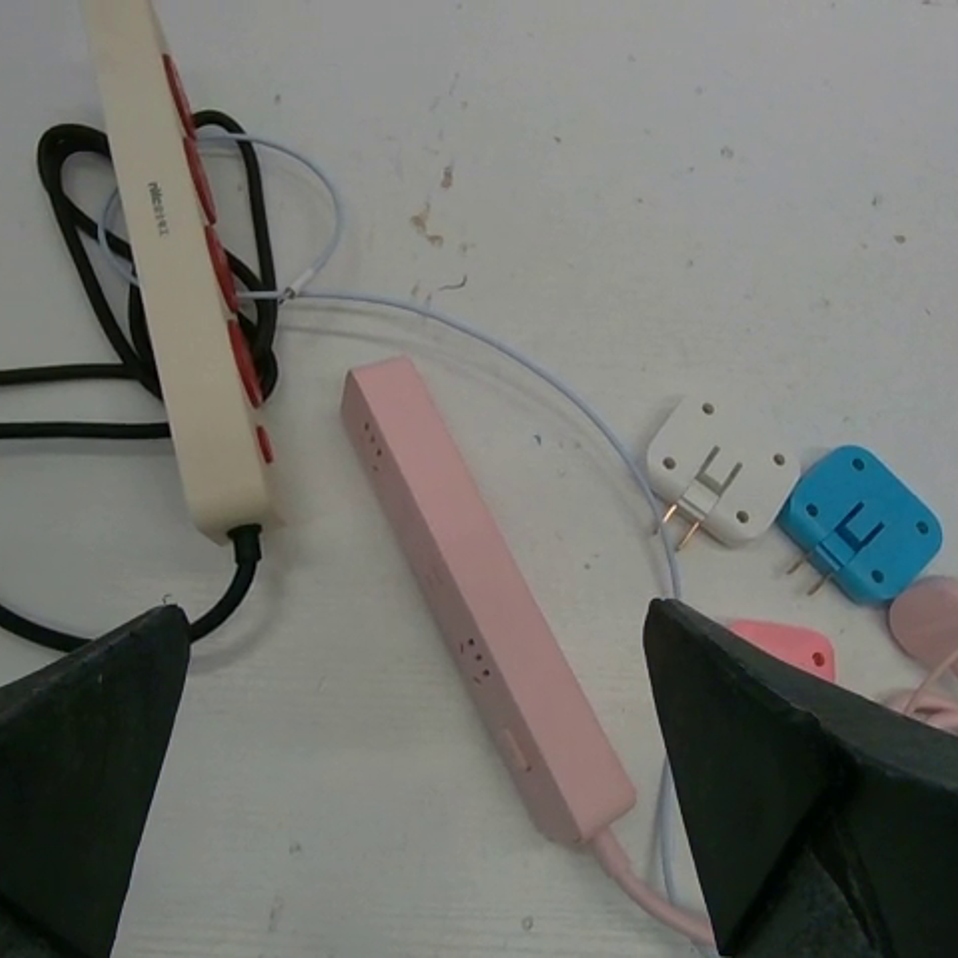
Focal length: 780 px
If the camera were centred on the white plug at (x=721, y=470) and should pan to centre the pink power strip, which pan direction would be an error, right or left?
right
Which appears later when sweeping across the photo from left to right, the white plug at (x=721, y=470) or the pink power strip?
the white plug
